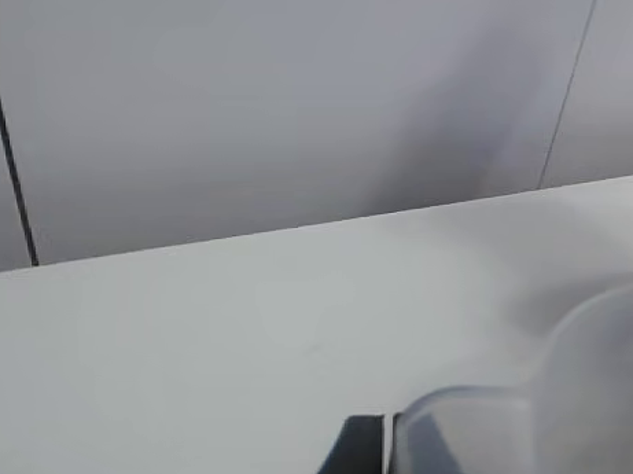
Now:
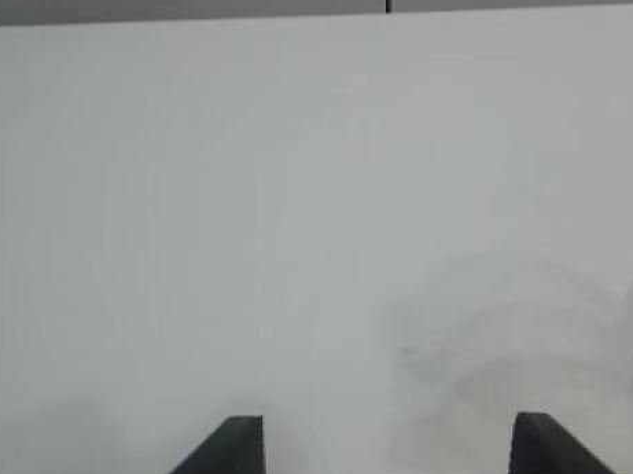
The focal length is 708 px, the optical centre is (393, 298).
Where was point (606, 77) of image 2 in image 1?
[264, 334]
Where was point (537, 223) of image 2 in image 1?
out of view
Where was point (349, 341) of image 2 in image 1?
out of view
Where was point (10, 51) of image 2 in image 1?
out of view
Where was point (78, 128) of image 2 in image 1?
out of view
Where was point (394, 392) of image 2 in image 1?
out of view
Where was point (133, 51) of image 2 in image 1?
out of view
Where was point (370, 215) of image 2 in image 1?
out of view
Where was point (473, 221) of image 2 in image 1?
out of view
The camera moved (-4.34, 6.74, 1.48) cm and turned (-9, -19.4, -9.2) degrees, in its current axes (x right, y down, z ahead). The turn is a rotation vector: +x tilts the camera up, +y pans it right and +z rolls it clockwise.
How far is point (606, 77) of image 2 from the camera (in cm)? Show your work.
Match in image 1: (264, 334)
Lens distortion: small
Without the rotation = (264, 334) rotated by (9, 19.4, 9.2) degrees = (510, 220)
Disparity in y = 220 - 77 = 143 px
Pixels from centre = 220 - 298 = -78 px
Depth = (focal length * move down - pixels from centre * move ahead) / disparity = (708 * 6.74 - (-78) * 1.48) / 143 = (4771.92 - (-115.44)) / 143 = 4887.36 / 143 = 34.2 cm
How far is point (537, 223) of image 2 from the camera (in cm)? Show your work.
Match in image 1: out of view, so can't triangulate
Depth by eye ≈ 27.4 cm
